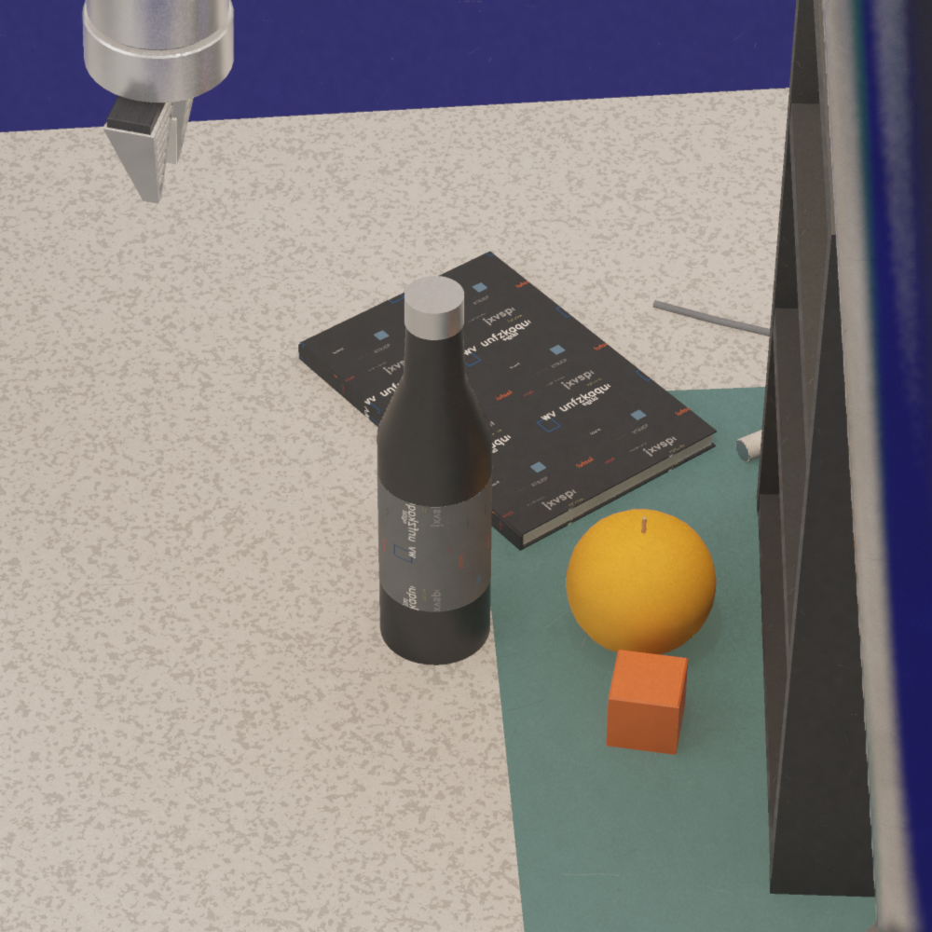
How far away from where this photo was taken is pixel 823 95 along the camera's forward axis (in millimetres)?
1547

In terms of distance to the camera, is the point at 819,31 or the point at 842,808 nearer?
the point at 819,31

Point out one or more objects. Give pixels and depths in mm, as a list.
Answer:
- block (647, 702): 1796 mm
- bottle (434, 489): 1783 mm

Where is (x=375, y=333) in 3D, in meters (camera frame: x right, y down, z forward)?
(-0.054, -0.078, 2.057)

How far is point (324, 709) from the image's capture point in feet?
6.046

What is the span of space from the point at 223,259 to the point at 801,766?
1.988ft

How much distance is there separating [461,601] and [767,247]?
1.340 feet

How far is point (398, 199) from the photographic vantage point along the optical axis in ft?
7.133

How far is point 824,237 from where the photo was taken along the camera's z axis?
66.36 inches

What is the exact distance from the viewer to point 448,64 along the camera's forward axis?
3694 mm

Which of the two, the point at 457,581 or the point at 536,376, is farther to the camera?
the point at 536,376

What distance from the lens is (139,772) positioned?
180.8 cm

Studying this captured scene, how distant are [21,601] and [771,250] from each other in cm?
53.2

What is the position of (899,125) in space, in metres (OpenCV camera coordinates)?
(0.160, -0.126, 1.287)

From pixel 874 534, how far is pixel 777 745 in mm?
413

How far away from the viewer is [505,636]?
188.4cm

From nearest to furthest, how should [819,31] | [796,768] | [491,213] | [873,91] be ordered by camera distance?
[873,91] → [819,31] → [796,768] → [491,213]

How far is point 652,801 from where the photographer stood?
1794mm
